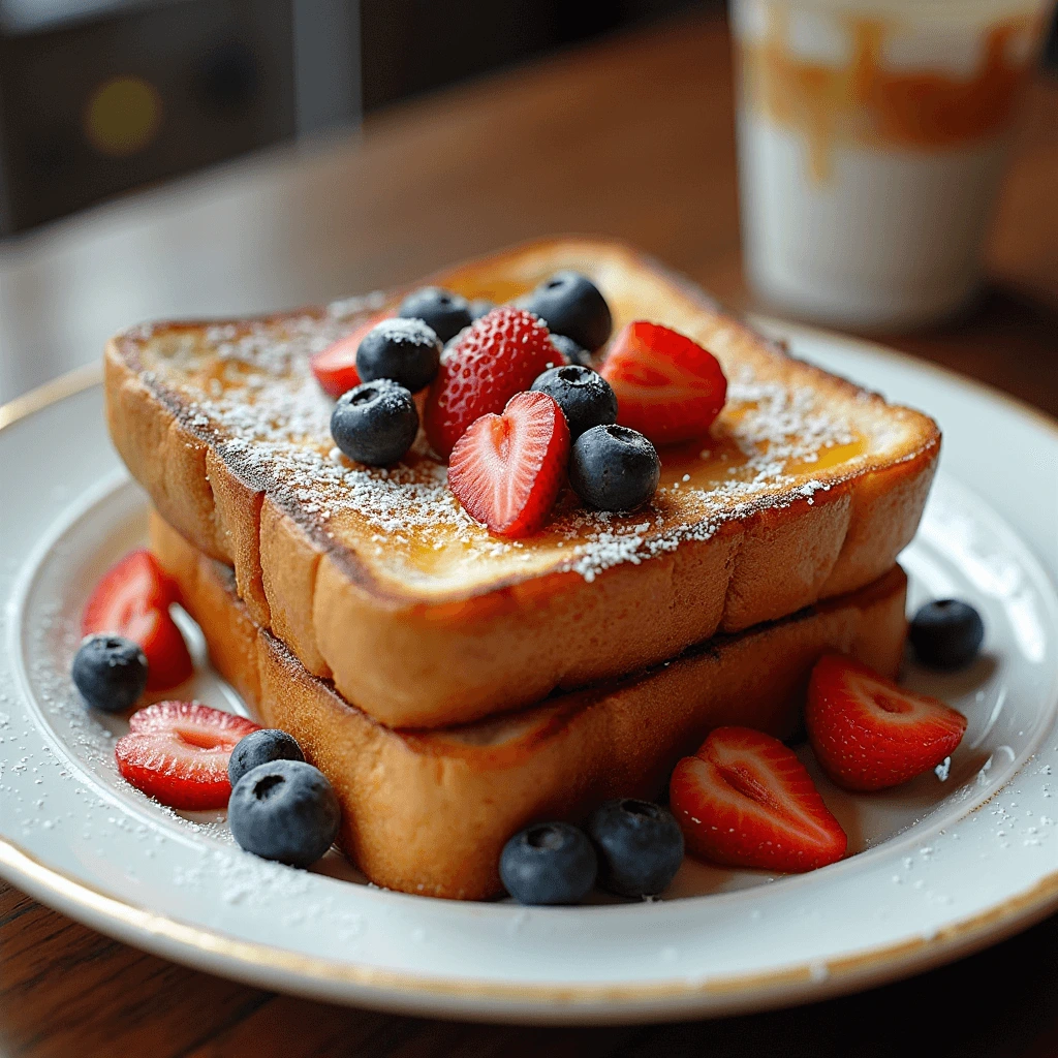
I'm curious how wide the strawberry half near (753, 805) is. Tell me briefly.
Roughly 22mm.
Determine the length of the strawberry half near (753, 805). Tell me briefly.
31mm.
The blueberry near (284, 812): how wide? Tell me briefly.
Something like 18mm.
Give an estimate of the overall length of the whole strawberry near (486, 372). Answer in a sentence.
I make the whole strawberry near (486, 372) about 29mm.
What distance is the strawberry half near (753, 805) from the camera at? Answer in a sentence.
It's 341mm away.
